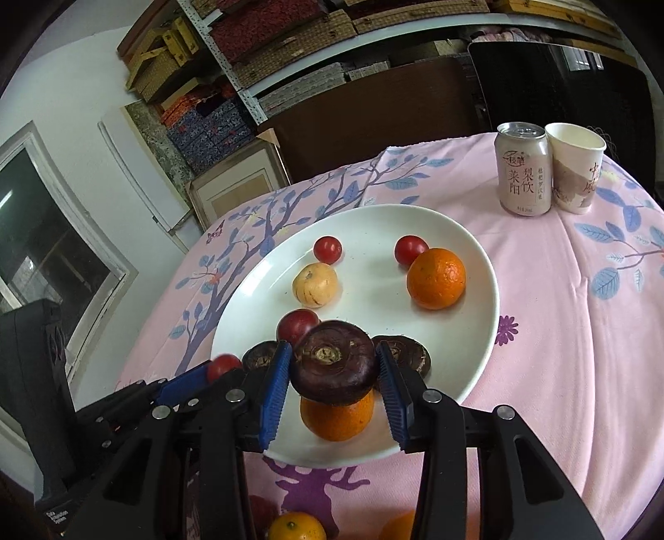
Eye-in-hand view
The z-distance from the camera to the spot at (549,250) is 172 mm.
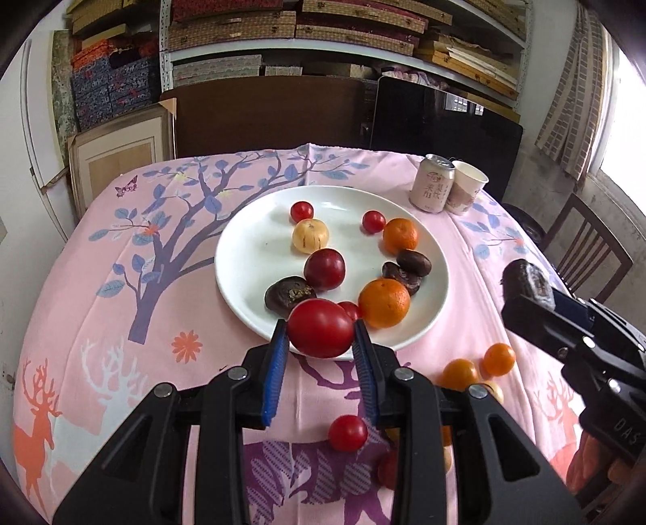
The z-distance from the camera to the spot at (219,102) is 812 mm.
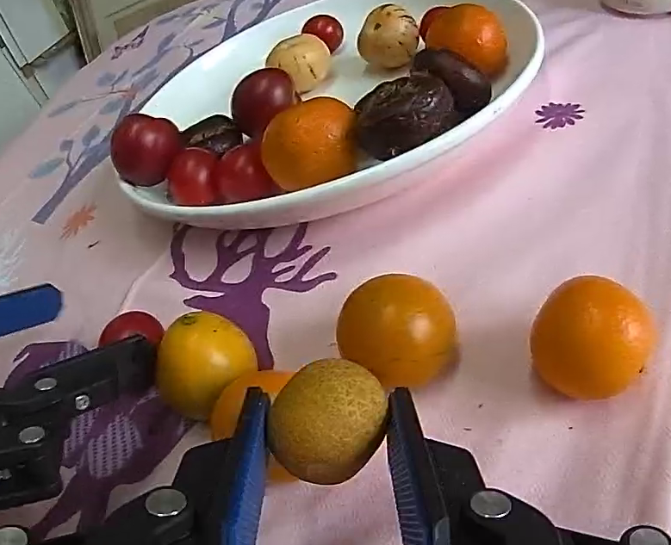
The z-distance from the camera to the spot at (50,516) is 179 mm.
